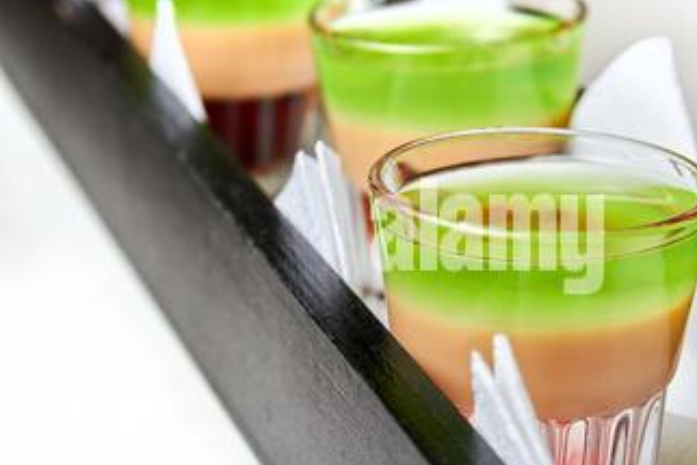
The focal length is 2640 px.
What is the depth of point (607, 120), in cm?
48.0
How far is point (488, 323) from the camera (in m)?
0.394
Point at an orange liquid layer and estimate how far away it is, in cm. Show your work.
Location: (553, 360)
Edges: (397, 338), (674, 368)
Span in the image = sqrt((674 - 397)^2 + (368 - 338)^2) = 279 px
True span ≈ 4.2 cm
Depth = focal length * true span / span in the image = 2640 * 4.2 / 279 = 39.7 cm
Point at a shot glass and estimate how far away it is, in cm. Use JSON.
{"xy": [550, 288], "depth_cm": 38.7}
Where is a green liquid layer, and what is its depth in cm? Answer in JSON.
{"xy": [540, 284], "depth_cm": 38.7}
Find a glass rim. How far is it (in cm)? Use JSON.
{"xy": [557, 133], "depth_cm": 42.6}
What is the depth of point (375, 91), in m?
0.478
